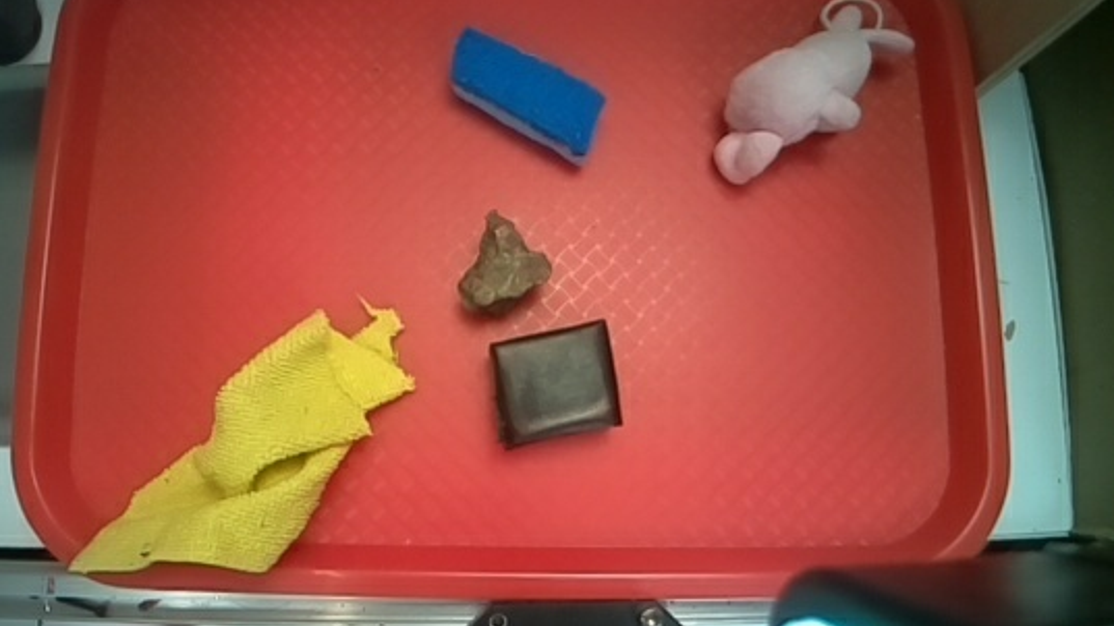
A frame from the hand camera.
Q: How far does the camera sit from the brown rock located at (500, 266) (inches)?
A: 11.1 inches.
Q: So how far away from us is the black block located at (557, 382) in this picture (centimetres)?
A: 27.9 centimetres.
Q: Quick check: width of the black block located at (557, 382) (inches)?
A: 1.9 inches.
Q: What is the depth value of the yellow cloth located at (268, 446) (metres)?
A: 0.274 metres.
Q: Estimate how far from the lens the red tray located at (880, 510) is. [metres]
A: 0.294 metres.
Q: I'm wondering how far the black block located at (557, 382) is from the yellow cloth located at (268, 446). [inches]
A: 4.7 inches.
